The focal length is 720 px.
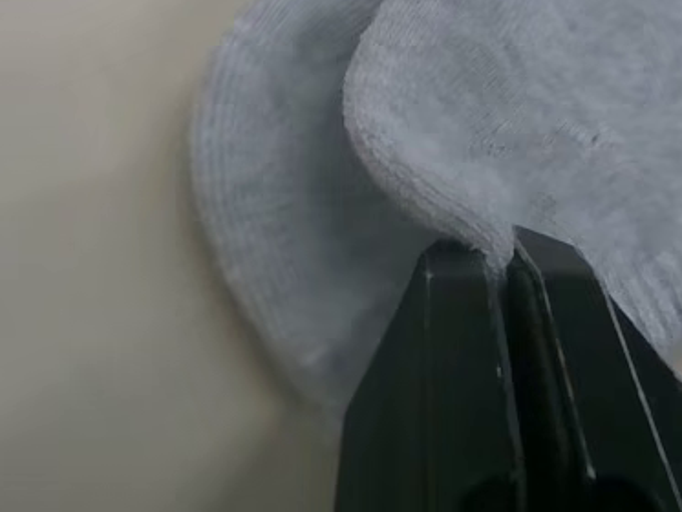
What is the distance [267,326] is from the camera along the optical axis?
0.09 metres

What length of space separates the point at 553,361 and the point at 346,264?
3.4 centimetres

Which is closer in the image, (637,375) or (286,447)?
(637,375)

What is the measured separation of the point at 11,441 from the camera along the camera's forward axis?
0.09m

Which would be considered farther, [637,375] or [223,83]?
[223,83]

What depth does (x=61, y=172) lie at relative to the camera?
88 mm

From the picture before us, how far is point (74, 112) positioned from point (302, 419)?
0.154 feet

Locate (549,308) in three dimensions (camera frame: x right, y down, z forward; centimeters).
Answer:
(2.0, 0.5, 6.9)

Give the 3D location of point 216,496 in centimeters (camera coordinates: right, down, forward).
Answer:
(-1.5, 2.9, 9.4)

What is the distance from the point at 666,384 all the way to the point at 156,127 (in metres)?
0.06

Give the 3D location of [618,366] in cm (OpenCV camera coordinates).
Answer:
(2.5, 1.0, 6.4)

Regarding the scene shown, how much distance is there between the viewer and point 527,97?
0.11 metres

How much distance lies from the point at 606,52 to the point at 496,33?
0.03 m

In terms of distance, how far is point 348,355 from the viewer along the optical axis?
0.09 metres

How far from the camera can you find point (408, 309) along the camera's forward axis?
0.07m

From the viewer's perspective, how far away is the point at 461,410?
0.201ft

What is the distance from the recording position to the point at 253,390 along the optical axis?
0.308ft

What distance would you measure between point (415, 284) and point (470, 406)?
17 millimetres

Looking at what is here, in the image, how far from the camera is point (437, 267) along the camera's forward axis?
0.248 ft

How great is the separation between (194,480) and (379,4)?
0.07 meters
